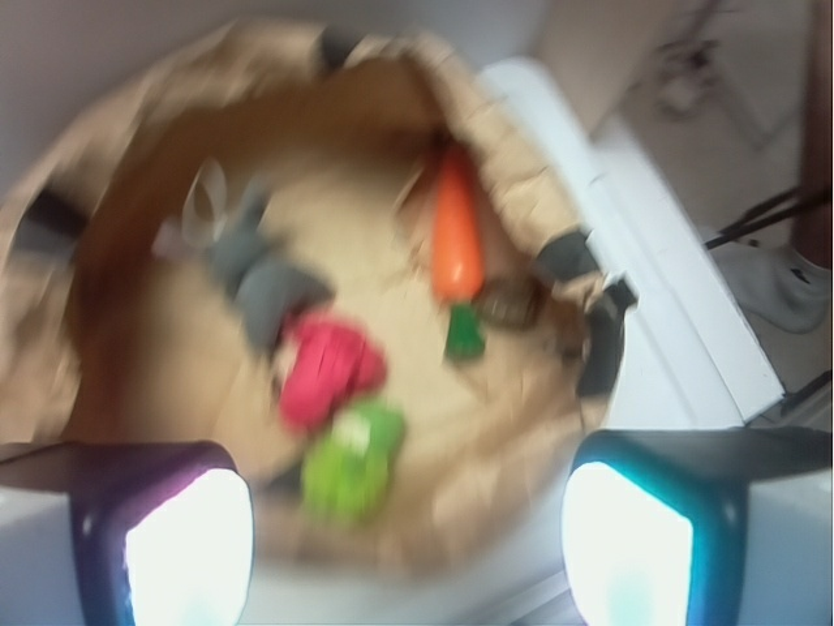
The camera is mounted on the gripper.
(1) Could you estimate how far the orange carrot is from the camera? [mm]
Solution: 247 millimetres
(2) Teleop here, how wide is the orange carrot so I can set the jaws? [mm]
Solution: 25 millimetres
